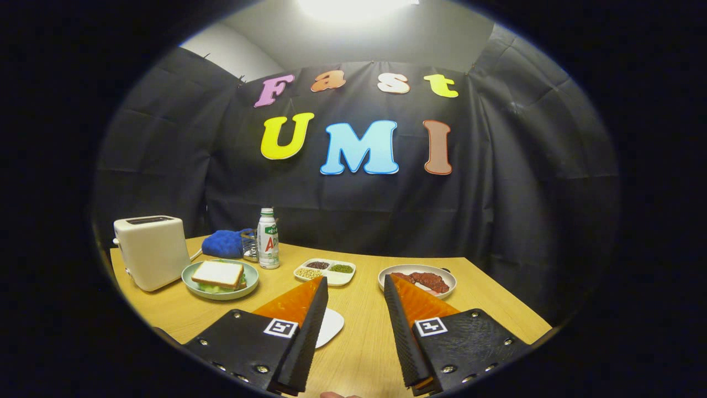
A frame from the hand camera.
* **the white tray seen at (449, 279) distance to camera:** 394 millimetres
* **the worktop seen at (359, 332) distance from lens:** 236 millimetres
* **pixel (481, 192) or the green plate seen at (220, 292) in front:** the green plate seen at (220, 292)
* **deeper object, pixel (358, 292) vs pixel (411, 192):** pixel (411, 192)
